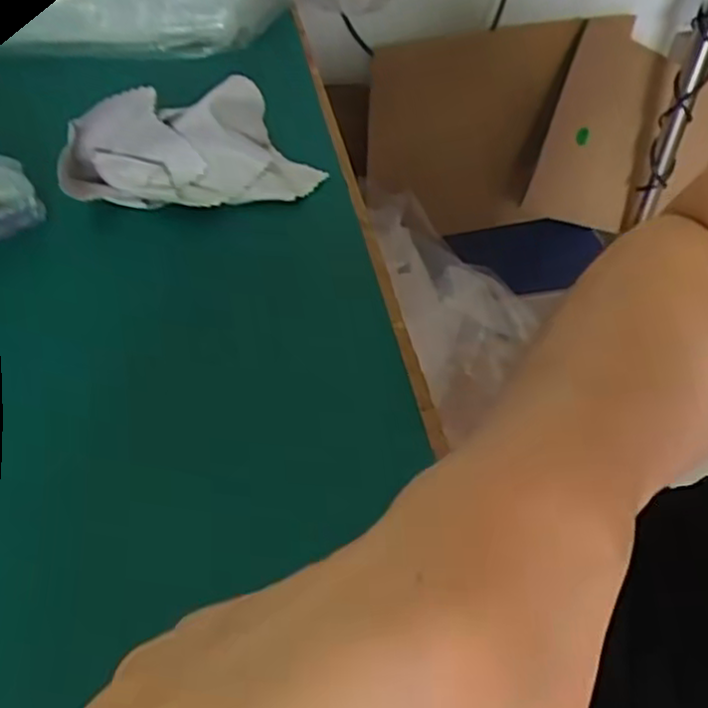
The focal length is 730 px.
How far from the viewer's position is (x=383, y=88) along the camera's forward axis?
3.892ft

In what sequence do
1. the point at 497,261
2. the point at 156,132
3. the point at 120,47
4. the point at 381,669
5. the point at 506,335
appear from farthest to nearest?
1. the point at 497,261
2. the point at 506,335
3. the point at 120,47
4. the point at 156,132
5. the point at 381,669

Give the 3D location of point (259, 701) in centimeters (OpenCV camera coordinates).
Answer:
(-1.4, 5.3, 11.0)

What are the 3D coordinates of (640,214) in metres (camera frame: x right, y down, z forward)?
(0.547, -0.266, 1.384)

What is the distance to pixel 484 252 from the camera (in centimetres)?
139.9

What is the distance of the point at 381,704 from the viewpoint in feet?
0.36

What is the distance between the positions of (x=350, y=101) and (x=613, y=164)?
0.56 m

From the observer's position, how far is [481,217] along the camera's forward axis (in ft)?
4.59

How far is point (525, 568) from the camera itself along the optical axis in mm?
127

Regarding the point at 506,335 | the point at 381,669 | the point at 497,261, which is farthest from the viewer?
the point at 497,261

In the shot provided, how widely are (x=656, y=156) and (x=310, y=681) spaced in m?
1.39

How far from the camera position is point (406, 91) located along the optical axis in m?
1.21

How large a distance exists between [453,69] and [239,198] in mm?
994

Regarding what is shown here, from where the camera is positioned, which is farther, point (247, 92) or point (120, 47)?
point (120, 47)

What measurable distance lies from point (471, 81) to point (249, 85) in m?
1.02

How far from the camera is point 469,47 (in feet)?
3.83

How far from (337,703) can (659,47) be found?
1.52 m

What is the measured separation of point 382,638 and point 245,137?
0.27 m

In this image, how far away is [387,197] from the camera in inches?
48.54

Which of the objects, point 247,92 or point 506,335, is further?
point 506,335

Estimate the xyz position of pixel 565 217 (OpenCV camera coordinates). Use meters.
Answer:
(0.421, -0.272, 1.446)

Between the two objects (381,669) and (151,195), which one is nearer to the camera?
(381,669)

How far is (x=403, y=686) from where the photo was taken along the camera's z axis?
0.11m
